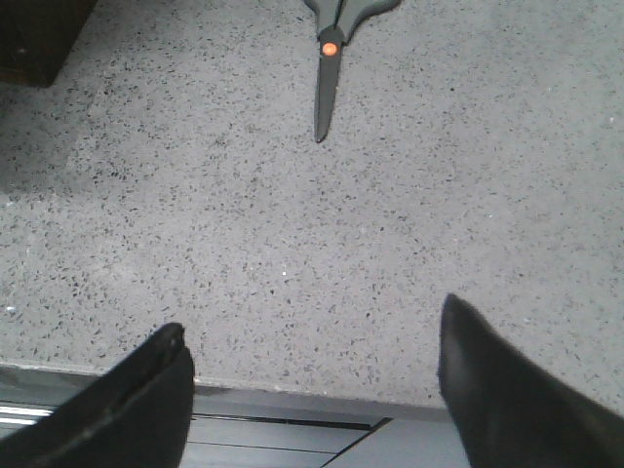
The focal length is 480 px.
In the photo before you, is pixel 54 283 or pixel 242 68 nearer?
pixel 54 283

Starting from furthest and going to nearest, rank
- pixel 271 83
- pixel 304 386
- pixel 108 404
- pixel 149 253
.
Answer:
pixel 271 83 → pixel 149 253 → pixel 304 386 → pixel 108 404

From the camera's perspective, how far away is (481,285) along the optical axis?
266mm

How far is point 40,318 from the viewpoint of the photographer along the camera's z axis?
0.234 metres

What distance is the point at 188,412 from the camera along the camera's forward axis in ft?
0.364

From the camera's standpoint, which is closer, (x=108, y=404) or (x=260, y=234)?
(x=108, y=404)

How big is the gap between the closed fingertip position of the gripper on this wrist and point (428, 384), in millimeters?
139

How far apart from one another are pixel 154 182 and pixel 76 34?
0.136 metres

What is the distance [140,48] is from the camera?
0.334 meters

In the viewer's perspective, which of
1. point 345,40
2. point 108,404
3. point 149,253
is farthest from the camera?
point 345,40

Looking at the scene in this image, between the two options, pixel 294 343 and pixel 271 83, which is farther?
pixel 271 83

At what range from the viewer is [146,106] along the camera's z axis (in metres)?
0.307

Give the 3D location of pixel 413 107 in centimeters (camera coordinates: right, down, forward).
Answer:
(7.2, -7.9, 33.0)

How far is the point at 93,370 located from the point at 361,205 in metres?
0.165

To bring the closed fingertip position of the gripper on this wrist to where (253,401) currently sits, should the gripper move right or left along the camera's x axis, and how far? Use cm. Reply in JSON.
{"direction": "left", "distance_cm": 3.0}

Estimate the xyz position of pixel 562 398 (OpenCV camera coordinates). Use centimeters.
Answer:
(4.0, 2.8, 7.6)

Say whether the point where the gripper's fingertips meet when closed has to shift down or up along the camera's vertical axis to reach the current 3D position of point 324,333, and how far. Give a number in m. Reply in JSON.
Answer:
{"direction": "down", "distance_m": 0.024}

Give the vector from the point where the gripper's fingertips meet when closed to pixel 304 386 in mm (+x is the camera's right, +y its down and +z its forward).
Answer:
(-5, 46, 113)

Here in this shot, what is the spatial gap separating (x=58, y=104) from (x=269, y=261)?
16.9 cm

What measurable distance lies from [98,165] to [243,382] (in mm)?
152

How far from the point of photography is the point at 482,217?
0.947 feet

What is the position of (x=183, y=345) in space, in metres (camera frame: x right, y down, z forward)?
(-0.028, 0.027, 0.108)

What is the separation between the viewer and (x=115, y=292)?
0.244m

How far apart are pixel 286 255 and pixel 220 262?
3.5cm

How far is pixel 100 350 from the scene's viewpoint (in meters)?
0.229

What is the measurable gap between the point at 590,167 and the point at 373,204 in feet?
0.495

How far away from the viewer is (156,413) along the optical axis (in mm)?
93
